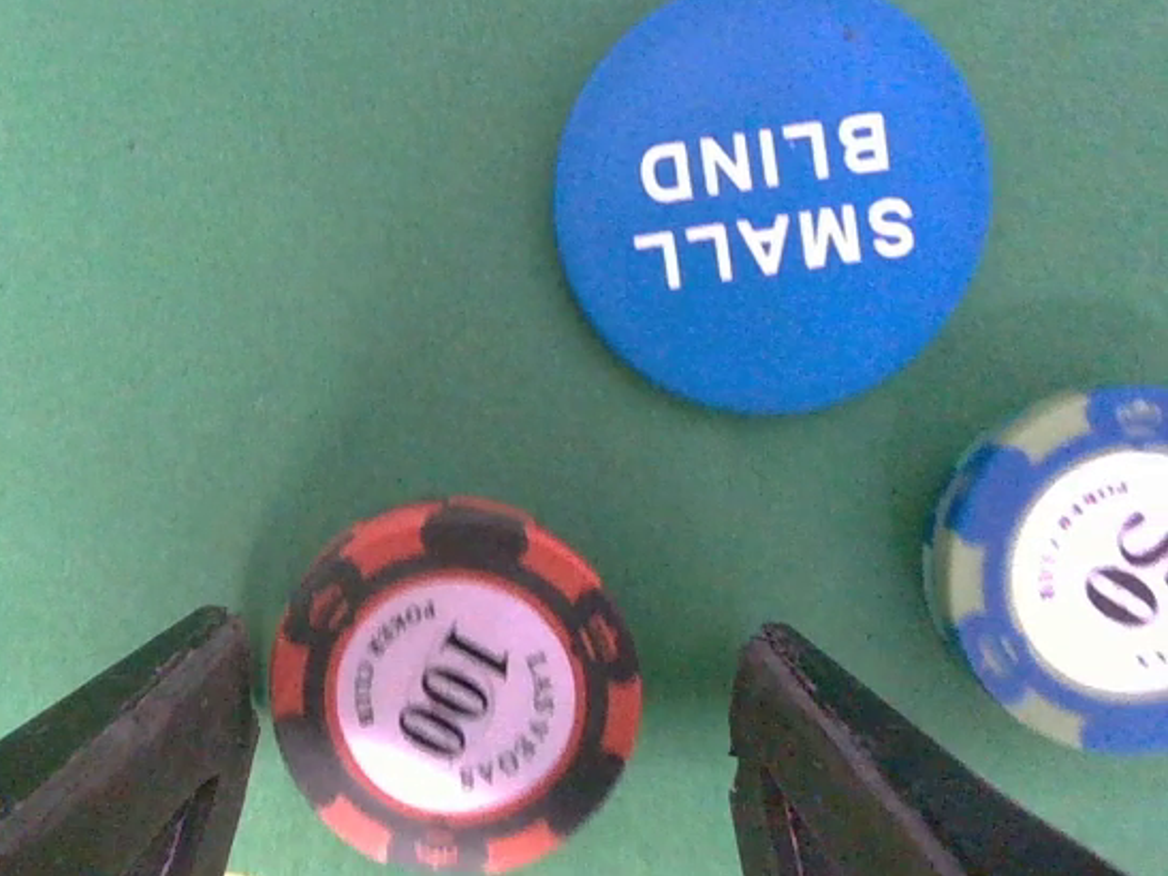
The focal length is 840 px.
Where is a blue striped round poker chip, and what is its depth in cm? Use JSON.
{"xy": [1051, 539], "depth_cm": 8.8}
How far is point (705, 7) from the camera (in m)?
0.09
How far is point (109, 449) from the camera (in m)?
0.10
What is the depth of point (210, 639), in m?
0.09
